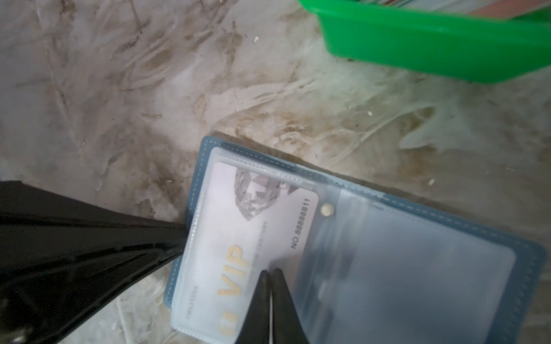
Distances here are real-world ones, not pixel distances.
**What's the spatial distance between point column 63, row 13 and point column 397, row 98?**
About 0.268 meters.

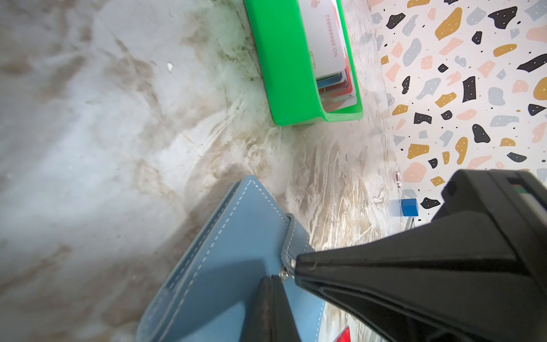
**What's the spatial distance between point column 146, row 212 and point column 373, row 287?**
About 0.091 meters.

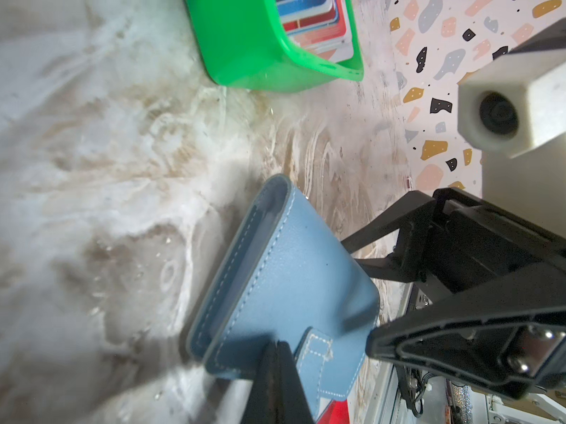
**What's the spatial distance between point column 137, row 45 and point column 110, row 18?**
About 0.008 meters.

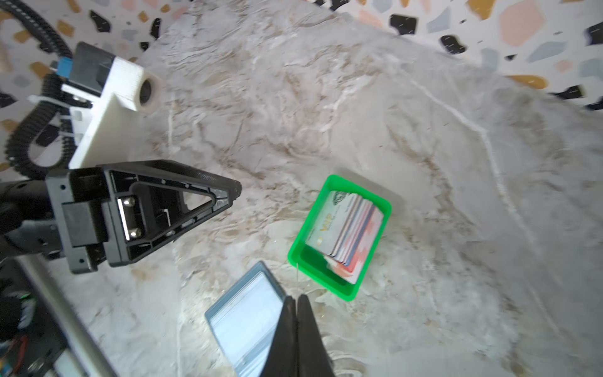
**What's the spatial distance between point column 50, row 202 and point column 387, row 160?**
About 0.382 meters.

